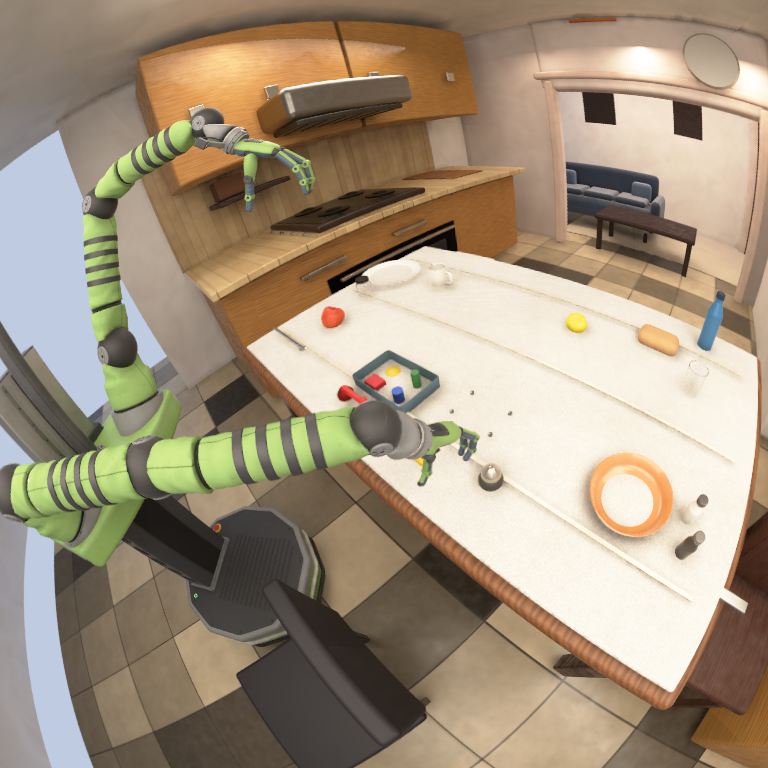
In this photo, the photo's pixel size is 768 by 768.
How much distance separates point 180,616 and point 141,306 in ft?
7.465

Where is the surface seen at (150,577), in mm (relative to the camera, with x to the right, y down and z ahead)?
(-1367, 1132, 1402)

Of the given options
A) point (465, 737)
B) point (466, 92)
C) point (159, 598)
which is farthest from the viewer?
point (466, 92)

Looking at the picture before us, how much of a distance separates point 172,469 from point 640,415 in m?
0.989

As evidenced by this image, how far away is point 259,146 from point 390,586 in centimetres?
153.7

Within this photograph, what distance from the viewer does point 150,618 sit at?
1203mm

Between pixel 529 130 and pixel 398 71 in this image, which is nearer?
pixel 398 71

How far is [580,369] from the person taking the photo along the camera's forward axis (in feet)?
2.779

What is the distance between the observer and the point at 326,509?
5.256 ft

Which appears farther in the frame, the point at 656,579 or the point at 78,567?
the point at 78,567

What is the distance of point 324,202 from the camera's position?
2863 millimetres

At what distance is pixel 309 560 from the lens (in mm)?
1159

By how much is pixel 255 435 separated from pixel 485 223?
3276 mm

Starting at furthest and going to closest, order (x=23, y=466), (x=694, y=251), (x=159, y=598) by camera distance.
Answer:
1. (x=694, y=251)
2. (x=159, y=598)
3. (x=23, y=466)

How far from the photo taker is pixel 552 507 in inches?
23.05

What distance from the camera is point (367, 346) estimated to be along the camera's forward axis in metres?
1.152

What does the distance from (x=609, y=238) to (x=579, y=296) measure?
3.392m

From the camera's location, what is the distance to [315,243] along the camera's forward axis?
6.151 ft

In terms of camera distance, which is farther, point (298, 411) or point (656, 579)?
point (298, 411)

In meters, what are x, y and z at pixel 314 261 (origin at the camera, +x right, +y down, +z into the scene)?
(-0.453, -0.798, 2.061)

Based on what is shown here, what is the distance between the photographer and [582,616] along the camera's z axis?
1.363 feet

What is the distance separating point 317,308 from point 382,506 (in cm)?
98.2

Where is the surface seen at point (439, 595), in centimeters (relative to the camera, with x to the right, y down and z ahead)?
(22.6, 86.3, 117.2)
